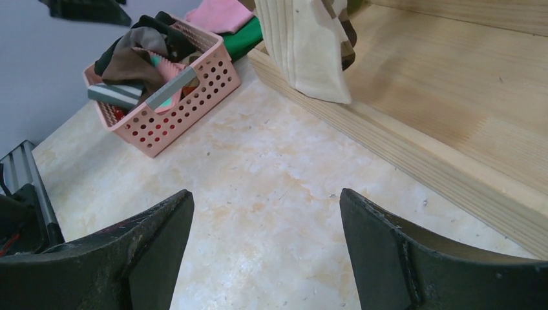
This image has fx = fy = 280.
Question: Suppose a toy car drives from the pink basket at pixel x=149, y=129 straight to the photo's left side. Does it have to cross the middle of the photo?
(A) yes (B) no
Answer: (B) no

Question: If only the right half of the picture were kept, would the part of the pink basket at pixel x=149, y=129 be cropped out?
(A) no (B) yes
Answer: (B) yes

